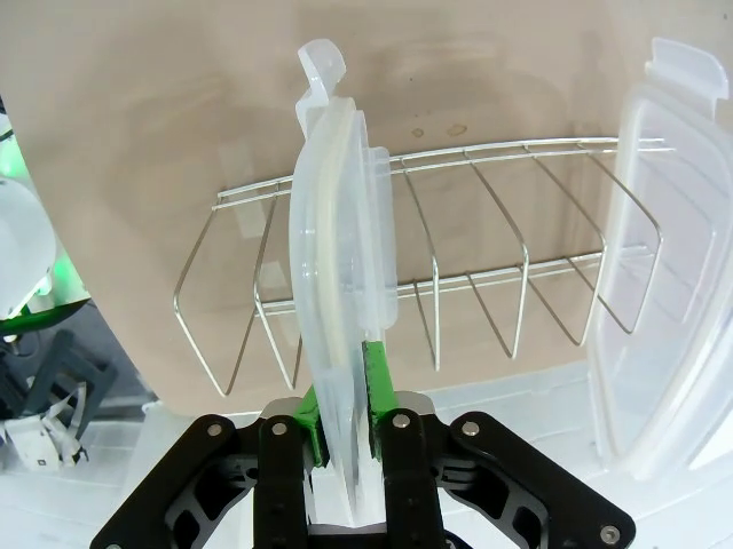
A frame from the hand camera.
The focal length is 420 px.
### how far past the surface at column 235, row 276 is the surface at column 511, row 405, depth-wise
1.20m, approximately.

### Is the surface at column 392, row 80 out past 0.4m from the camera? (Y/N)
N

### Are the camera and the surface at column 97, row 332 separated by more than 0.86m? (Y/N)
Y

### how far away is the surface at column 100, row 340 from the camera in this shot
Its depth is about 1.59m.

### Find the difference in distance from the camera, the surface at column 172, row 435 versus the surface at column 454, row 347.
Looks like 1.26m.

